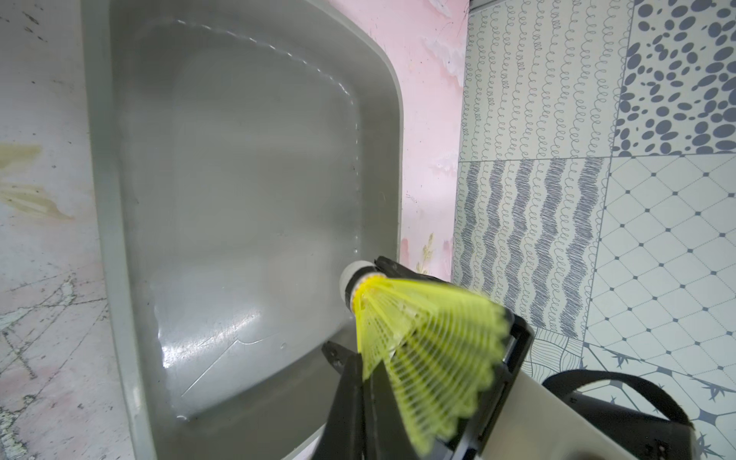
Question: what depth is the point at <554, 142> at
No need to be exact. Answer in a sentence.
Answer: The depth is 53cm.

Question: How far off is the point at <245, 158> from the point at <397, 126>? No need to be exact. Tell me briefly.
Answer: Close to 16cm.

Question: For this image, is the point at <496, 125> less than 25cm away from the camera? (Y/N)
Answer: N

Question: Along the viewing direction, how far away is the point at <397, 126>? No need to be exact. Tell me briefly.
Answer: Roughly 29cm.

